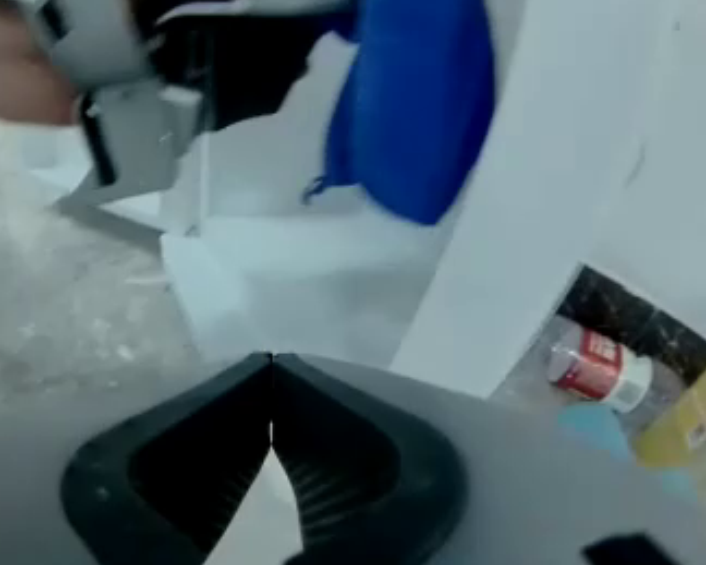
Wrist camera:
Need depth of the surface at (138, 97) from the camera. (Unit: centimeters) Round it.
8 cm.

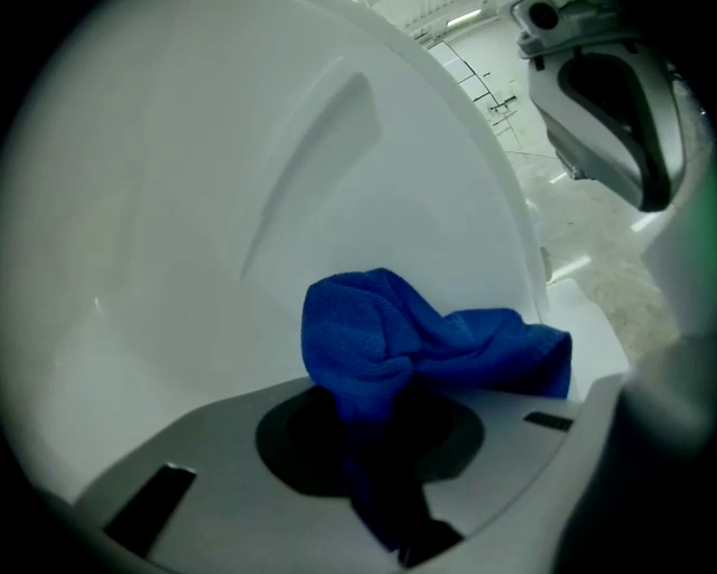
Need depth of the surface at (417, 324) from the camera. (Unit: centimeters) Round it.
10 cm.

